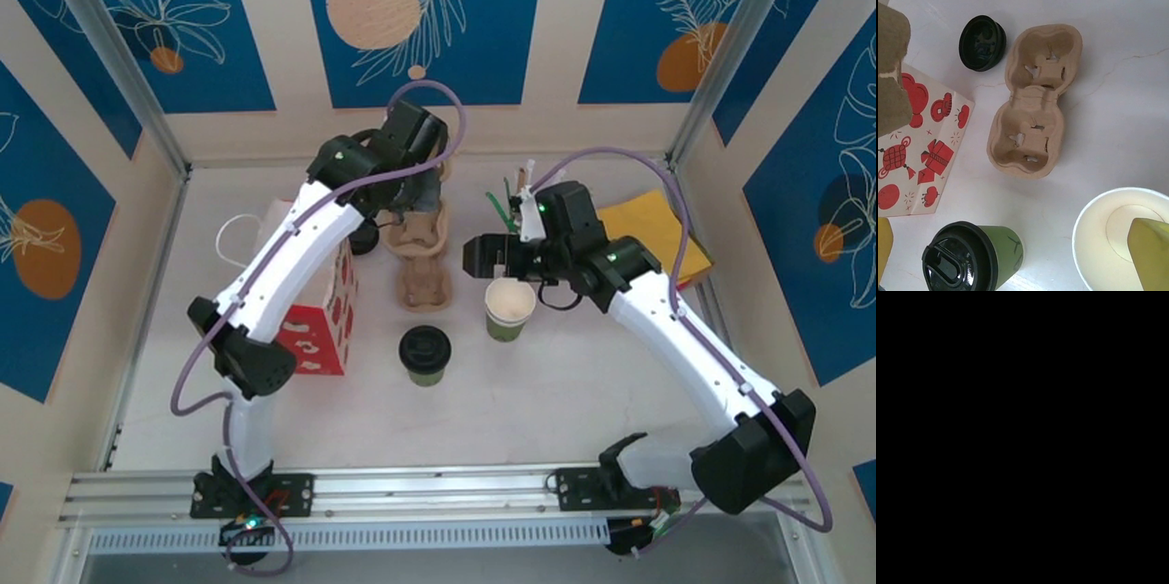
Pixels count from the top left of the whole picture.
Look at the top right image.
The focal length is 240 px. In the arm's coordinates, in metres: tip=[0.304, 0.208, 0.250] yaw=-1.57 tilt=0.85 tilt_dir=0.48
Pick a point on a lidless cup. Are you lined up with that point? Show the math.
Lidless cup: at (1111, 237)
Spot straight below the gripper: (1074, 219)
Error right in the picture ≈ 0.016 m
Error up in the picture ≈ -0.022 m
Picture right, in the arm's axes = (cos(yaw), sin(yaw)) = (cos(-1.57), sin(-1.57)) = (0.001, -1.000)
Picture up, in the arm's axes = (-sin(yaw), cos(yaw)) = (1.000, 0.001)
Move = error right × picture right + error up × picture up = 0.016 × (0.001, -1.000) + (-0.022) × (1.000, 0.001) = (-0.022, -0.016) m
Goal = tip + move = (0.304, 0.208) + (-0.022, -0.016) = (0.282, 0.192) m
Distance to move = √((-0.022)² + (-0.016)²) = 0.027 m
Lined up (within 0.02 m)? 0.027 ≥ 0.02, so no
